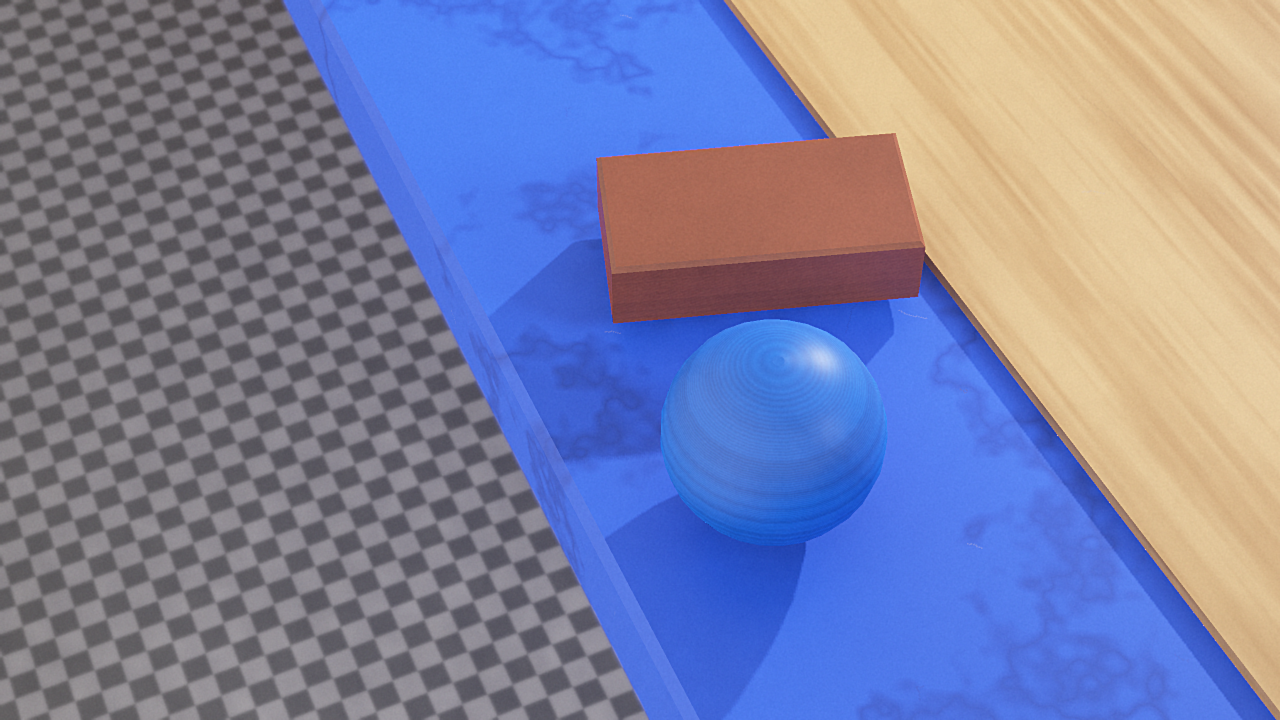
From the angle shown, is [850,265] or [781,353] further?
[850,265]

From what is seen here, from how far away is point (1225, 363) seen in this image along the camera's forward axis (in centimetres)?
40.0

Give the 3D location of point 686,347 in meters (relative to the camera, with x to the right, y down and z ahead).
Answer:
(0.009, -0.002, 0.407)

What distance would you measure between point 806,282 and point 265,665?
867 millimetres

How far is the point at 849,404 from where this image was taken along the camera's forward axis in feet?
1.160

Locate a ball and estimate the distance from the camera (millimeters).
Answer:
(773, 432), 349 millimeters

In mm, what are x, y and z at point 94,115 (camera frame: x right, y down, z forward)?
(-389, -174, 1496)

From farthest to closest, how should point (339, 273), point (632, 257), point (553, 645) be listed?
point (339, 273) > point (553, 645) > point (632, 257)

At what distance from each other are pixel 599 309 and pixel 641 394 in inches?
0.90

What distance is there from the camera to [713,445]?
1.156 feet

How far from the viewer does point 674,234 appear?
400 millimetres

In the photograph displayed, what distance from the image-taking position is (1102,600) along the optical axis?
37.0cm

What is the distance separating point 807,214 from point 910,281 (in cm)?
2.4

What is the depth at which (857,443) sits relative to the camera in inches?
13.94

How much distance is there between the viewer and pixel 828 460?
0.351 metres

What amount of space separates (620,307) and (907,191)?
0.060 m

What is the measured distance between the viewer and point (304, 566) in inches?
49.37
